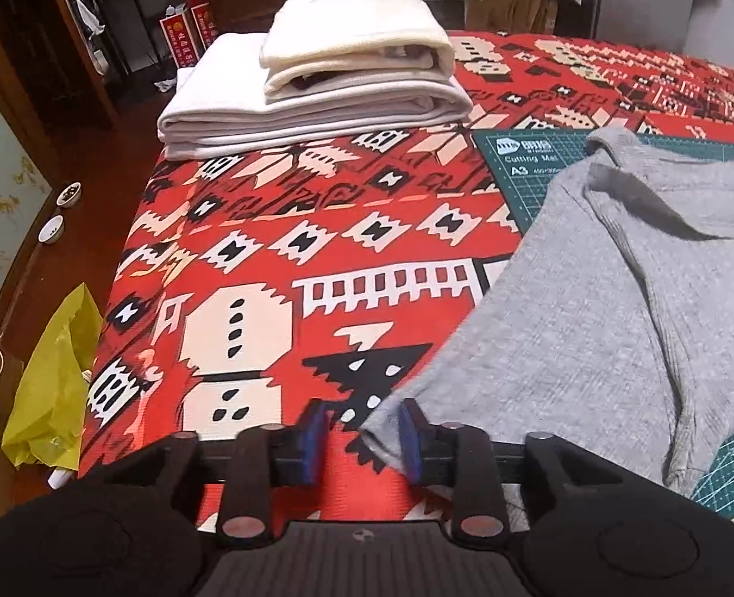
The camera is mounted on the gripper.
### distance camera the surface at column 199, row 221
Looks like 10.2 in.

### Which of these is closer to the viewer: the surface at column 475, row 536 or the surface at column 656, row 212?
The surface at column 475, row 536 is the nearer one.

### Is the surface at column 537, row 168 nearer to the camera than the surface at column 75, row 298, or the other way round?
It's the surface at column 537, row 168.

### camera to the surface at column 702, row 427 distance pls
Maybe 5.3 in.

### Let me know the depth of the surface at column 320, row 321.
It's about 8.1 in away.

